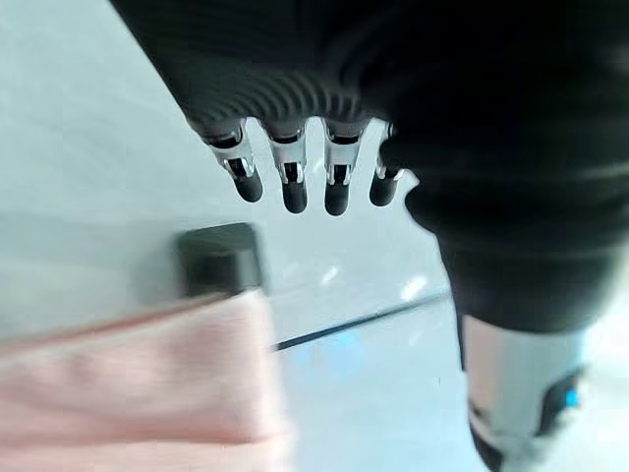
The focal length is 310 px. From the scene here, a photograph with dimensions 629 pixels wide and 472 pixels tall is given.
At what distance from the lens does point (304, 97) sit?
0.069 meters

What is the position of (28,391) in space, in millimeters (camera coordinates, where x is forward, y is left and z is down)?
(189, 182, 85)

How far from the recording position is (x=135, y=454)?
21.9cm

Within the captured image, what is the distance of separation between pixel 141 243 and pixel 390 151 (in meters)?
0.199

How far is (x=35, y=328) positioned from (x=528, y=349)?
0.254m

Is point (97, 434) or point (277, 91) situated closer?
point (277, 91)

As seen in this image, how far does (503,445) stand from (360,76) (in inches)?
3.75

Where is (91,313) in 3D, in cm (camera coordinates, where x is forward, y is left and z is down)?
(20.1, 15.0, 3.9)

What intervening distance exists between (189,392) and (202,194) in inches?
5.72

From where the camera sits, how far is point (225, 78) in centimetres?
6.8

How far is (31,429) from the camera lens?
19.3 centimetres

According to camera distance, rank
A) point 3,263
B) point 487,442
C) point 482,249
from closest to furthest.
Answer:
point 482,249
point 487,442
point 3,263

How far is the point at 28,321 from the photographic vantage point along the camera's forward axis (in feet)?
0.616

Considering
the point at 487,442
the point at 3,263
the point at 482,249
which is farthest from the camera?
the point at 3,263

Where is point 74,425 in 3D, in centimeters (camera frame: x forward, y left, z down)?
(20.2, 16.3, 11.3)

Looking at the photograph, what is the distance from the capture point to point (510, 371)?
6.9 centimetres

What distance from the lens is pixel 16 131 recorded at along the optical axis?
178 mm

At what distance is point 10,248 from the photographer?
0.182m

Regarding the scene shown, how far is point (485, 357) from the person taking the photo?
0.233 feet

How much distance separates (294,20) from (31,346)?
9.50 inches

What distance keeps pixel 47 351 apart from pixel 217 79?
21.7cm

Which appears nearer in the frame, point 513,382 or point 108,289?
point 513,382

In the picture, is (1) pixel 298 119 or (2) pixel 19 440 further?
(2) pixel 19 440
